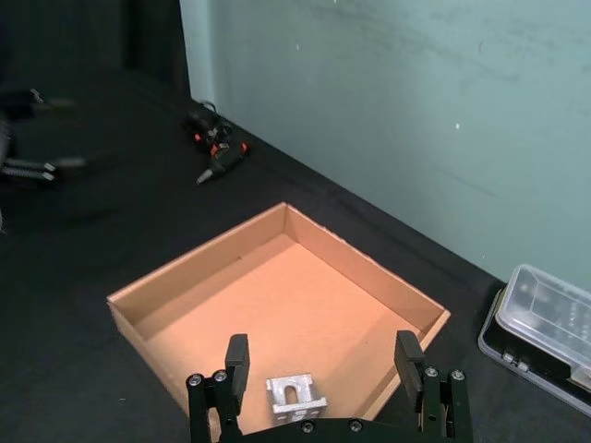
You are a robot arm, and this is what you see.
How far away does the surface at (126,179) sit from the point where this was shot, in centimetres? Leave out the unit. 47.0
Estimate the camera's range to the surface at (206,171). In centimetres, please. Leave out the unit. 48.2
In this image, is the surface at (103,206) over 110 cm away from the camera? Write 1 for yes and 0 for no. 0
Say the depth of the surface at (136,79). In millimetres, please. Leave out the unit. 723
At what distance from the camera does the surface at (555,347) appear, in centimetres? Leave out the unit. 28.8
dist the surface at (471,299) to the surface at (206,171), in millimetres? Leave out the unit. 353
